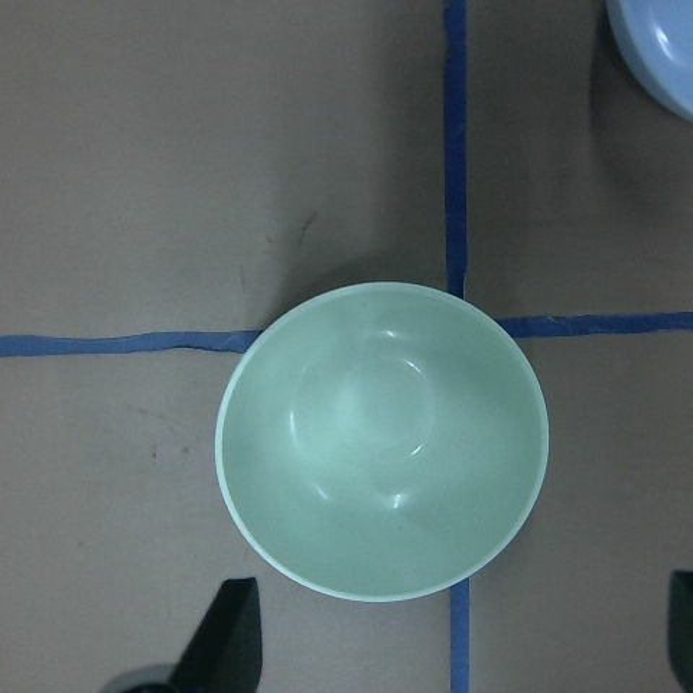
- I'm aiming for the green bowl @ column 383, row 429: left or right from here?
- Left.
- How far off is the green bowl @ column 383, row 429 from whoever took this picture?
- 12.6 in.
